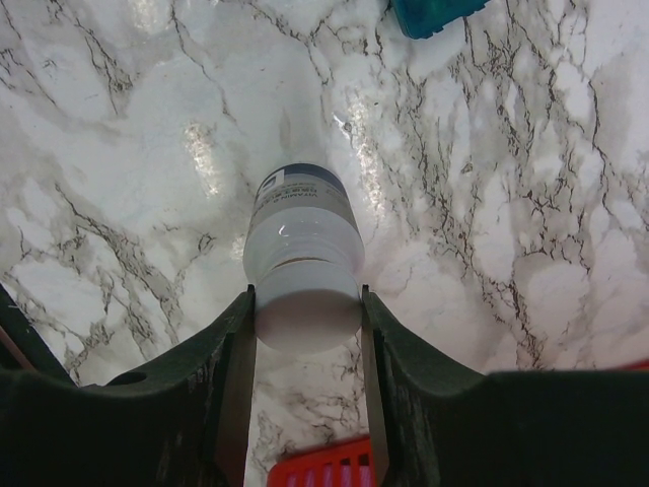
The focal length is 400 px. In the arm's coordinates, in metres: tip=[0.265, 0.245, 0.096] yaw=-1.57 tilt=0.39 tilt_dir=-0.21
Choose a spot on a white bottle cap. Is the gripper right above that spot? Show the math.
White bottle cap: at (307, 299)
Where the gripper would land: (311, 298)
Error right in the picture ≈ -0.001 m
Error up in the picture ≈ 0.011 m
Picture right, in the arm's axes = (cos(yaw), sin(yaw)) = (cos(-1.57), sin(-1.57)) = (0.001, -1.000)
Picture up, in the arm's axes = (-sin(yaw), cos(yaw)) = (1.000, 0.001)
Move = error right · picture right + error up · picture up = -0.001 · (0.001, -1.000) + 0.011 · (1.000, 0.001) = (0.011, 0.001) m
New position = tip + move = (0.265, 0.245) + (0.011, 0.001) = (0.276, 0.246) m
Length of the move = √(0.011² + 0.001²) = 0.011 m
Lined up (within 0.02 m)? 0.011 < 0.02, so yes
